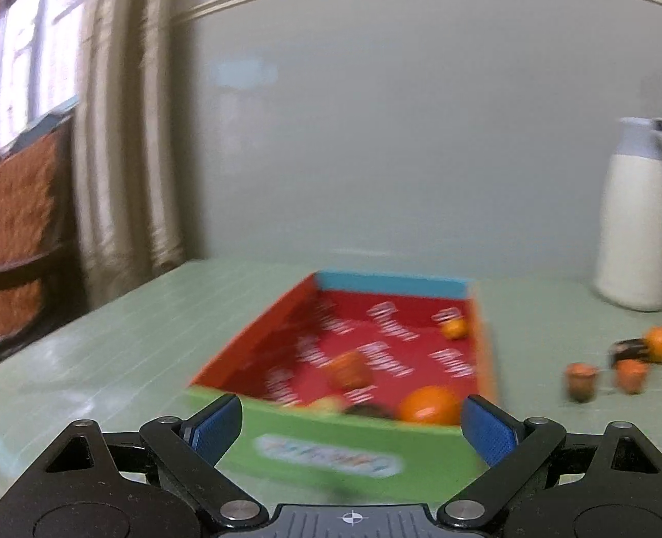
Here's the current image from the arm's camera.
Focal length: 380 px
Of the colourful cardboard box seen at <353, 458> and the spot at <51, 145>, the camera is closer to the colourful cardboard box seen at <353, 458>.
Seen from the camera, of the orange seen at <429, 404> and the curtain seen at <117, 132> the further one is the curtain.
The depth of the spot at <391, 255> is 632 millimetres.
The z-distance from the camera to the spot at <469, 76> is 517 millimetres.
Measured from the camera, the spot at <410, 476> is 169 millimetres away.
